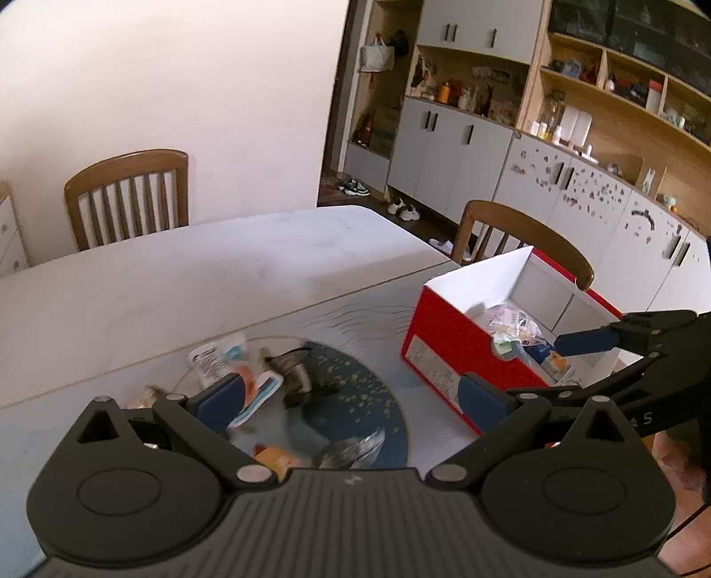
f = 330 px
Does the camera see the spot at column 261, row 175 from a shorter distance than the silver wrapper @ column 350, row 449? no
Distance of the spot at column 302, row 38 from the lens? 97.8 cm, roughly.
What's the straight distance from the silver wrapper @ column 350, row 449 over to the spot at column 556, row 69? It's about 238.0 cm.
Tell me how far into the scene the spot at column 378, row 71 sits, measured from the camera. The camera is 264.5 cm from the spot at column 378, row 71.
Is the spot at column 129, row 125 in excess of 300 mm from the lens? yes
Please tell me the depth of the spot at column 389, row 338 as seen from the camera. Around 42.3 cm.
